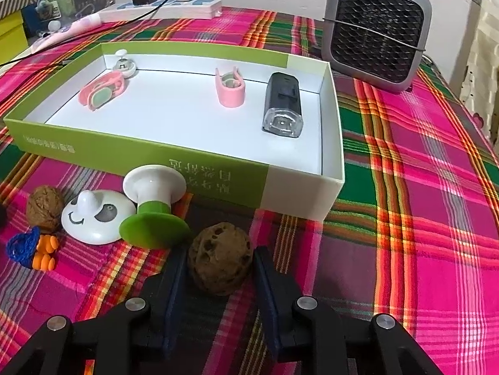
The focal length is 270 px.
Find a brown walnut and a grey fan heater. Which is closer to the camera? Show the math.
Brown walnut: pixel (220, 258), depth ~ 10.4 cm
Grey fan heater: pixel (376, 27), depth ~ 19.7 cm
Compare the depths: 10.4 < 19.7
Answer: brown walnut
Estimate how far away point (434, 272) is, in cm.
11.5
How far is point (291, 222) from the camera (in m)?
0.141
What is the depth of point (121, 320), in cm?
6.9
